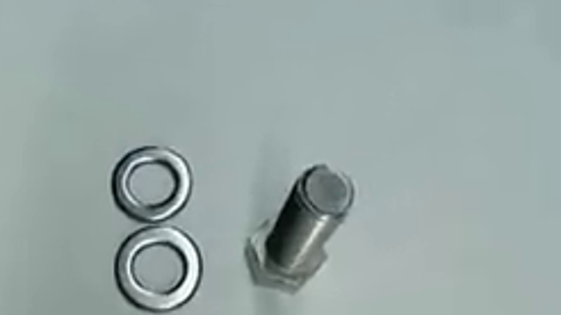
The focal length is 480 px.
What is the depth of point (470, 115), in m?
0.264
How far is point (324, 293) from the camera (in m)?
0.202
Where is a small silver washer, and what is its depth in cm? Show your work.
Pixel: (156, 236)
Opposite edges: (117, 269), (199, 269)
Apparent size = 199 − 117 = 82 px
Actual size ≈ 3.4 cm
Depth = focal length × actual size ÷ apparent size = 480 × 3.4 ÷ 82 = 19.9 cm
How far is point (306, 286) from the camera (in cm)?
20.1
